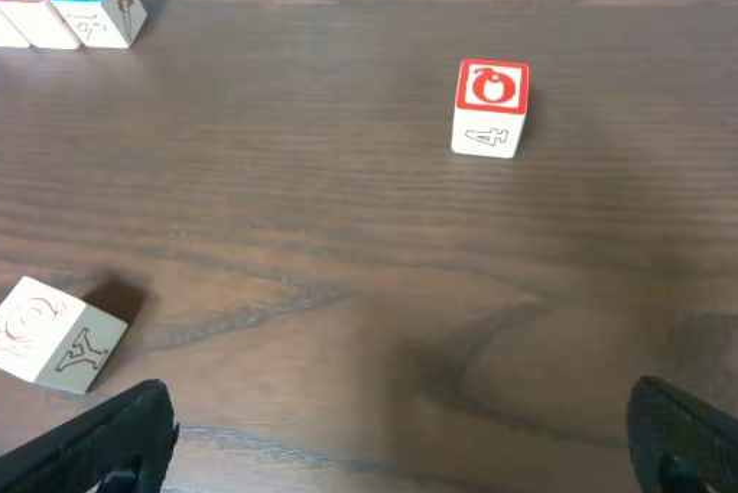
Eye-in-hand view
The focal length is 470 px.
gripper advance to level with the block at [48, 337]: 62 mm
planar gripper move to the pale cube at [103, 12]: left by 157 mm; up by 81 mm
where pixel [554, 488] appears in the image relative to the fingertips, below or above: below
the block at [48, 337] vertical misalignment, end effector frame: down by 26 mm
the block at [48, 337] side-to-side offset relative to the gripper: left by 121 mm
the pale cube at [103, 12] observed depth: 250 mm
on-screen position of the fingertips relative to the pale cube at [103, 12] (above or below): below
